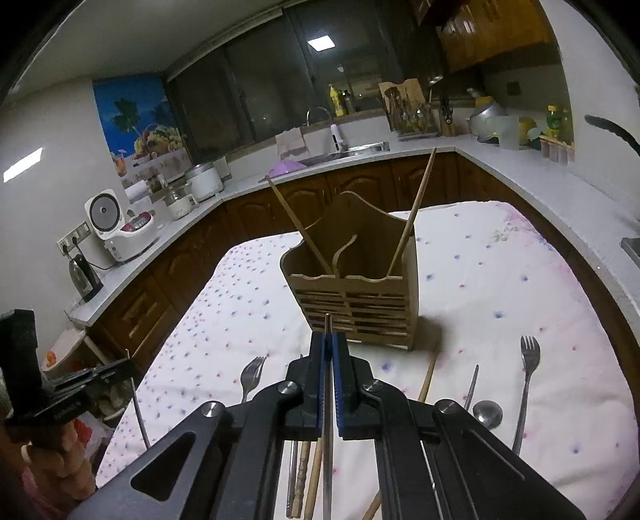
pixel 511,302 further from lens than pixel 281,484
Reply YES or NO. YES
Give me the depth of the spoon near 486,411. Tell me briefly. 18.6 centimeters.
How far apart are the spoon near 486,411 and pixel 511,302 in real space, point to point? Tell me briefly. Approximately 17.2 centimeters.
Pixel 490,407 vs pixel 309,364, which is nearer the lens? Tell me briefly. Pixel 309,364, it seems.
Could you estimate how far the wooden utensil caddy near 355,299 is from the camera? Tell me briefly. Around 26.9 centimeters.
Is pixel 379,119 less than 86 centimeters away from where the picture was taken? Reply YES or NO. NO
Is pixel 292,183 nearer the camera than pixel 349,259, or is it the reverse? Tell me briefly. I'd say pixel 349,259.
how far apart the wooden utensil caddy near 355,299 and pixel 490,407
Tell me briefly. 19.7 centimeters
